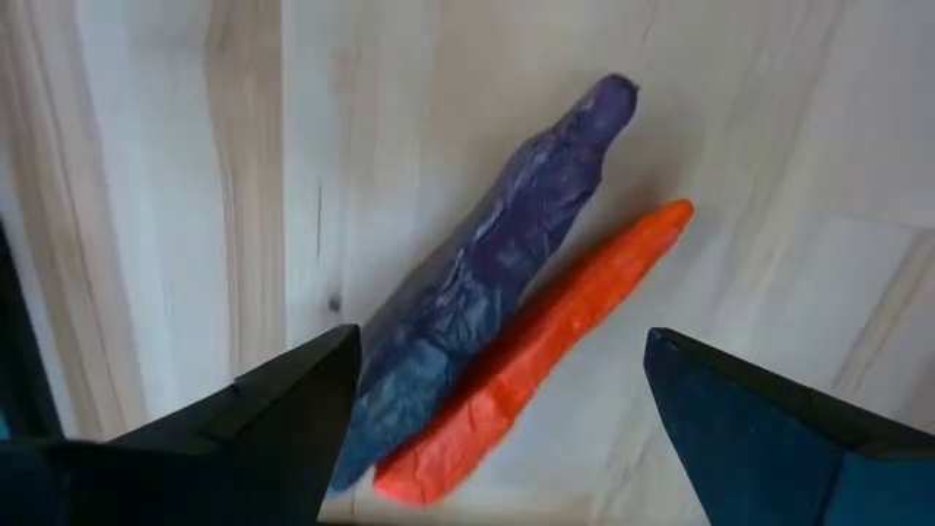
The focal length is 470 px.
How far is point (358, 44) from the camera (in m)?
0.133
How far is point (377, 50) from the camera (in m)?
0.133
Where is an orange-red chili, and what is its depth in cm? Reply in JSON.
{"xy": [548, 351], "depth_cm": 15.1}
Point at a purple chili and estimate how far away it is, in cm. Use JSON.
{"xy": [490, 271], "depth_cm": 13.4}
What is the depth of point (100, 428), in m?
0.192
